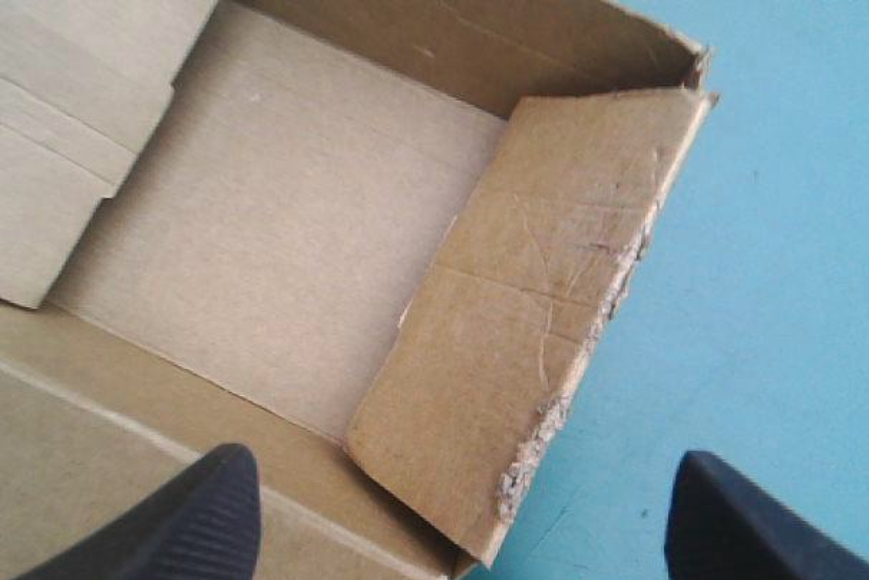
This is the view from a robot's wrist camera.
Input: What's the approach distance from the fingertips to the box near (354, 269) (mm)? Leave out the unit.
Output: 226
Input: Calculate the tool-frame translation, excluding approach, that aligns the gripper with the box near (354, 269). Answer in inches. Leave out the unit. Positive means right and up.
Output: [-2.0, -1.2]
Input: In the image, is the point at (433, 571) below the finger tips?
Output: yes
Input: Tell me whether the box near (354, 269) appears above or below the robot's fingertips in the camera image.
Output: above
